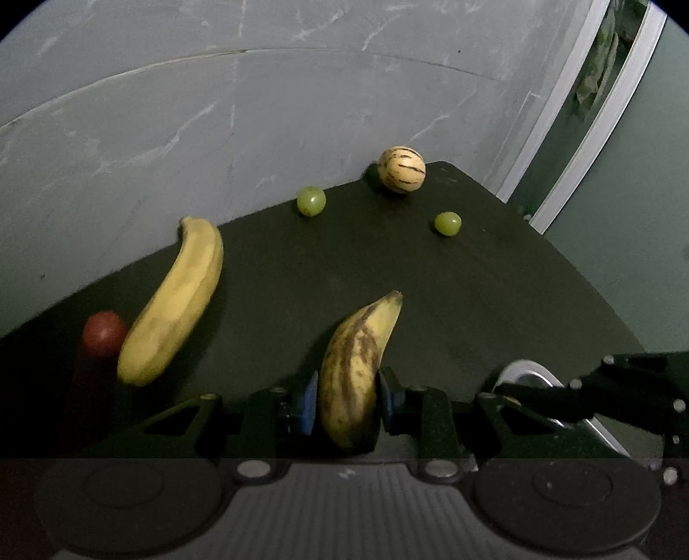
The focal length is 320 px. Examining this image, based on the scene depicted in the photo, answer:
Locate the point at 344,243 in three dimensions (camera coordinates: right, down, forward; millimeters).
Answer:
(-4, -45, 271)

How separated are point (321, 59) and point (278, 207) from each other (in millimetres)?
140

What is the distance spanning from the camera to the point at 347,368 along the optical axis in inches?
5.54

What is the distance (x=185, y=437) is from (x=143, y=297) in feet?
0.565

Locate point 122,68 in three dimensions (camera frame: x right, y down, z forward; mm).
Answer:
(-130, -131, 113)

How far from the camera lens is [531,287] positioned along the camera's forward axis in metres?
0.294

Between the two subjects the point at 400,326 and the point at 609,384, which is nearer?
the point at 609,384

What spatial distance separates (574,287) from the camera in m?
0.317

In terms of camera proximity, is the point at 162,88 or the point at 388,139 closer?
the point at 162,88

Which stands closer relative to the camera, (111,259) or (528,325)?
(111,259)

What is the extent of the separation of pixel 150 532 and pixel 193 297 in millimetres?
161

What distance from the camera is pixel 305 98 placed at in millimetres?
221

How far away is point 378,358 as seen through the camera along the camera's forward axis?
0.152m

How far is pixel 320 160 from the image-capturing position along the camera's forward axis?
286mm

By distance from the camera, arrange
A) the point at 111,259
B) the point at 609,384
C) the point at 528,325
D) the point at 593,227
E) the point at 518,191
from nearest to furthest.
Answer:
the point at 609,384 < the point at 111,259 < the point at 528,325 < the point at 593,227 < the point at 518,191

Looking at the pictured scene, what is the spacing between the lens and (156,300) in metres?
0.163

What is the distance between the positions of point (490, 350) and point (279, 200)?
0.755ft

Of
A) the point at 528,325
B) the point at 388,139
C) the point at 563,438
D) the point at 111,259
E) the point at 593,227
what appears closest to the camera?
the point at 563,438

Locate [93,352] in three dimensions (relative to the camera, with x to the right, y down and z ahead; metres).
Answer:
(-0.157, 0.035, 0.148)

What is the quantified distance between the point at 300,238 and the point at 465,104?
1.038 feet

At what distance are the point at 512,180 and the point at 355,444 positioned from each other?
2.878 ft

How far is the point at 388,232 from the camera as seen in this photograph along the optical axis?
293mm

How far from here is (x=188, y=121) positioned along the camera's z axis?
0.567ft
